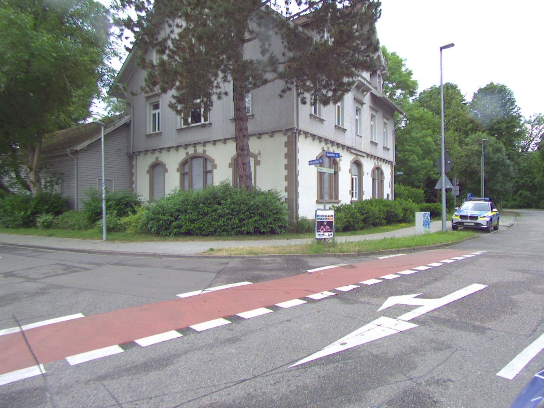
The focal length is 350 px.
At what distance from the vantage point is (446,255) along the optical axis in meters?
9.95

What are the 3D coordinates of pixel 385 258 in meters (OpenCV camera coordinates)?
(3.04, 1.41, 9.47)

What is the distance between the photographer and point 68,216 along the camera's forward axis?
18.3 metres

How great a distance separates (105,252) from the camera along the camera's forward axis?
430 inches

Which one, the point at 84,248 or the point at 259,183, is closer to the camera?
the point at 84,248

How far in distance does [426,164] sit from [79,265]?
113 ft

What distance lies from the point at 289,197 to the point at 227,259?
24.8 ft

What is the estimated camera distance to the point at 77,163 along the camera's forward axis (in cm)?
2103

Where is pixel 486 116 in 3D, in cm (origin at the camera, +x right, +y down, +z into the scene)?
(3410, -1335, 5643)

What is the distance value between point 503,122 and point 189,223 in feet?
190

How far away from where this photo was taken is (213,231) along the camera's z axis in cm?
1391

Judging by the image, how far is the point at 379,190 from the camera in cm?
2736

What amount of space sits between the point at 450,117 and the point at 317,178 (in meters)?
28.0

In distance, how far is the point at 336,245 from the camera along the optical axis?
11.1 m

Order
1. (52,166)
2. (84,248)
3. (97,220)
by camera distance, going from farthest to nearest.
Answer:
(52,166), (97,220), (84,248)

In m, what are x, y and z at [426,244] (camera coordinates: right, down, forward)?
(5.33, 1.33, 12.24)

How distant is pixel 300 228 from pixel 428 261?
22.4ft

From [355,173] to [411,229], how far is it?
257 inches

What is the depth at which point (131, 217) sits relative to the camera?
15020 mm

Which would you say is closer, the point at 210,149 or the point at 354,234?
the point at 354,234

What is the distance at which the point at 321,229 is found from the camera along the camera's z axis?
1110 centimetres

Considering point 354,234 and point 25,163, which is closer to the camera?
point 354,234

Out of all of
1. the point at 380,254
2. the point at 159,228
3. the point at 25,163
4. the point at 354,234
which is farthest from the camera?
the point at 25,163
